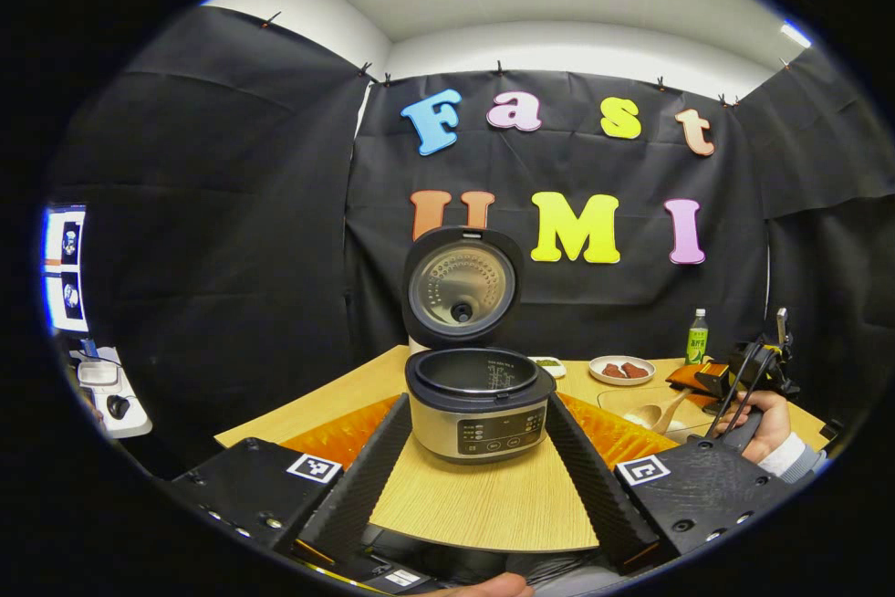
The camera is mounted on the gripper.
Identify the one closer to the camera: the lid or the rice cooker.
Options: the rice cooker | the lid
the rice cooker
Teleop here, how wide is the lid so I can set the jaws?
Options: 89 cm | 10 cm | 42 cm | 20 cm
20 cm
